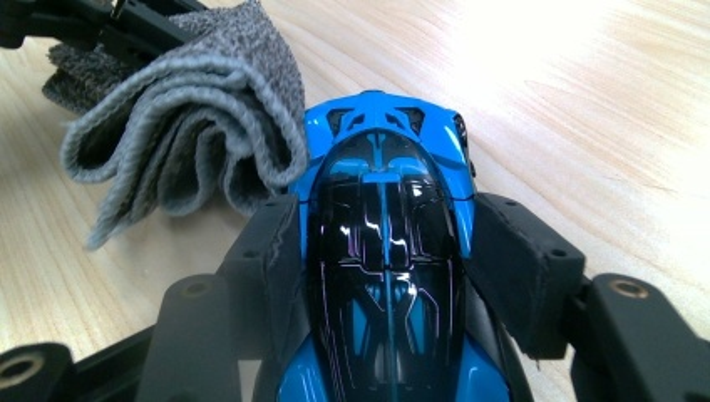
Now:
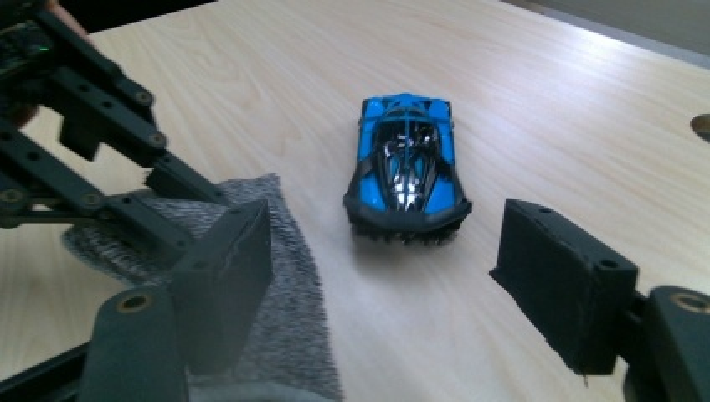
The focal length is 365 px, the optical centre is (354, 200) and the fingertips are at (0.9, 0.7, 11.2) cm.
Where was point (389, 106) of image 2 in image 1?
[343, 126]
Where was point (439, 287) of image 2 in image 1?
out of view
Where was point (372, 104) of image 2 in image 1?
[314, 125]
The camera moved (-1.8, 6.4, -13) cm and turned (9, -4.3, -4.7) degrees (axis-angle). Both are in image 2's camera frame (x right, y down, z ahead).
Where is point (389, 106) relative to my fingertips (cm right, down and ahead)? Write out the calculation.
Match in image 1: (343, 126)
Lens distortion: small
Corrected for the turn = (343, 126) rotated by (-9, 4.3, 4.7) degrees = (374, 185)
Shift in y = 185 − 106 = 79 px
Pixels from centre = 185 − 200 = -15 px
Depth = (focal length × move down − pixels from centre × move ahead) / shift = (365 × 6.4 − (-15) × (-13)) / 79 = (2336 − 195) / 79 = 2141 / 79 = 27.1 cm
Right of the camera = (x − centre x) × depth / focal length = (389 − 354) × 27.1 / 365 = 2.6 cm
Down from the camera = (y − centre y) × depth / focal length = (106 − 200) × 27.1 / 365 = -7.0 cm
From the fingertips = (right, down, depth) − fingertips = (2.6, -7.0, 27.1) − (0.9, 0.7, 11.2) = (1.7, -7.7, 15.9) cm
Would the fingertips close on that exact spot? no
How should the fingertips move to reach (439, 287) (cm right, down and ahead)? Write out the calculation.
Match in image 1: out of view, so can't triangulate
Depth ≈ 19.4 cm
Right of the camera = (x − centre x) × depth / focal length = (439 − 354) × 19.4 / 365 = 4.5 cm
Down from the camera = (y − centre y) × depth / focal length = (287 − 200) × 19.4 / 365 = 4.6 cm
From the fingertips = (right, down, depth) − fingertips = (4.5, 4.6, 19.4) − (0.9, 0.7, 11.2) = (3.6, 3.9, 8.2) cm
Would the fingertips close on that exact spot? no
